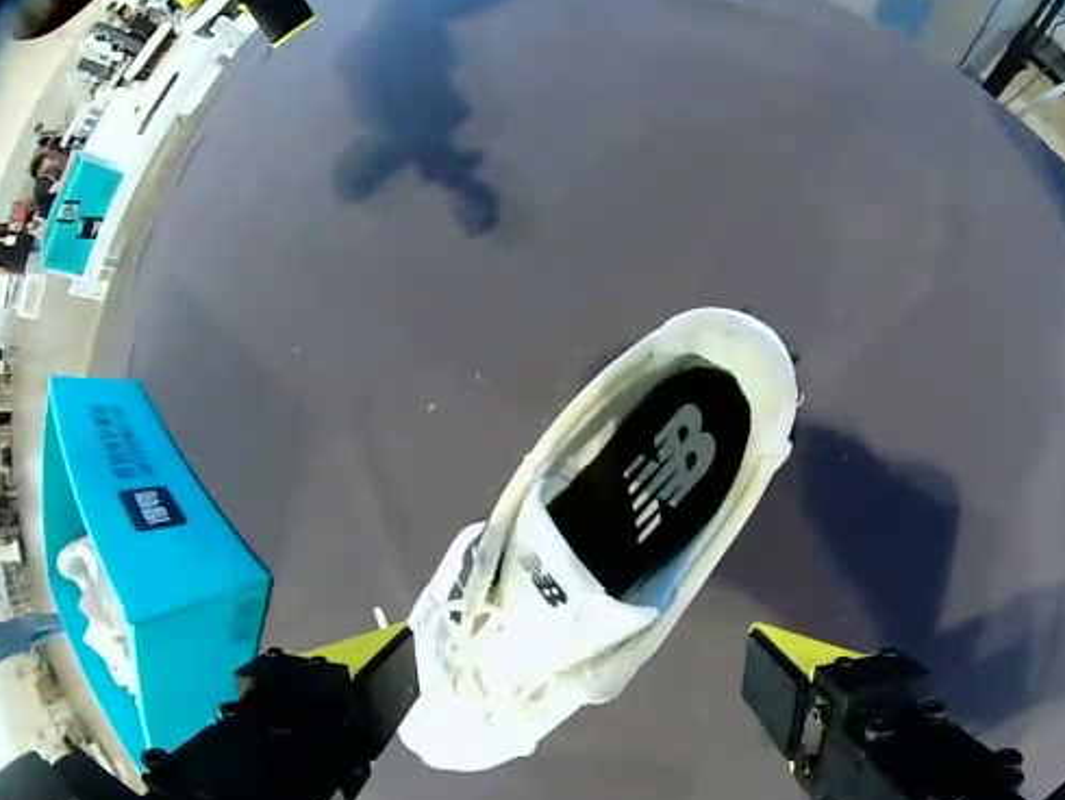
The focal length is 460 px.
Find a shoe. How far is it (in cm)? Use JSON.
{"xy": [546, 605], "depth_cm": 13.7}
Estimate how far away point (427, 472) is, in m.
0.265
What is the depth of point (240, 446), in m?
0.305
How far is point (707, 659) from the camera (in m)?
0.233
